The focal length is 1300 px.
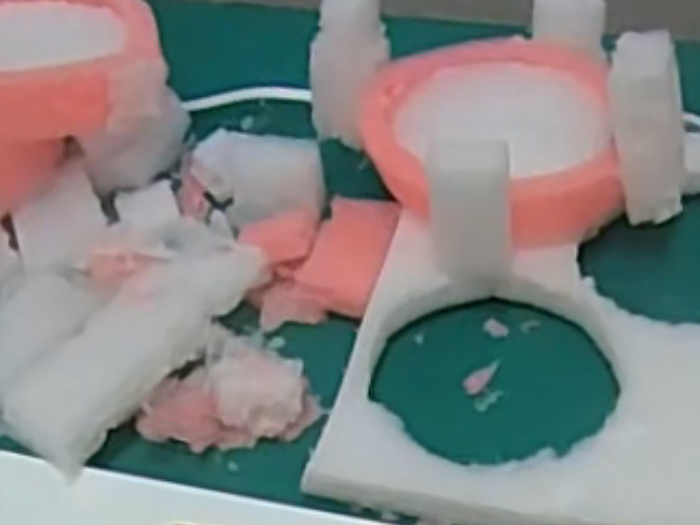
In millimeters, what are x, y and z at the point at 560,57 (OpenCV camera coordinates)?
(81, -78, 501)

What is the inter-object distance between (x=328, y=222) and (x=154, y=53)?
3.69 inches

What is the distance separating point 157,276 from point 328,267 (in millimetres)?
65

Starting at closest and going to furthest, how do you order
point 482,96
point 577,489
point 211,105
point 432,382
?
point 577,489 → point 432,382 → point 482,96 → point 211,105

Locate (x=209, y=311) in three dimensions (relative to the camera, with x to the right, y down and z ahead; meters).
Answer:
(-0.048, 0.017, 0.442)

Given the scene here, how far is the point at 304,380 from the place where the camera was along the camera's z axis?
43.9 cm

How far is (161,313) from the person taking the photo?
42.8cm

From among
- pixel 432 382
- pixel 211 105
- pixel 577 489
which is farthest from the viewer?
pixel 211 105

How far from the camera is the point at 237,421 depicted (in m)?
0.43

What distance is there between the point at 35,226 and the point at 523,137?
0.607 ft

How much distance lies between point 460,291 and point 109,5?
0.19 m

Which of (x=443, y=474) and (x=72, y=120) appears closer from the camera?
(x=443, y=474)

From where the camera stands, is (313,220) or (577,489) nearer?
(577,489)

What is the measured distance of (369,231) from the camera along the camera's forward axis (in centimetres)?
49.3

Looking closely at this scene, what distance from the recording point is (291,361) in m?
0.44

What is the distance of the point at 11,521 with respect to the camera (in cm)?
40.7

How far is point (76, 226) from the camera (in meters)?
0.49

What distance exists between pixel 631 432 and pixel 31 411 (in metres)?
0.19

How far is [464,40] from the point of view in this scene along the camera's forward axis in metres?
0.52

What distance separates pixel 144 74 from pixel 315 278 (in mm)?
101

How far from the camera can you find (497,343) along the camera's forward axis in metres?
0.45

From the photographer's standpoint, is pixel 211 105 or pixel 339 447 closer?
pixel 339 447

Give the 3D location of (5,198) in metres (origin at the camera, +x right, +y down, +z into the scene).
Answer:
(-0.129, -0.024, 0.492)
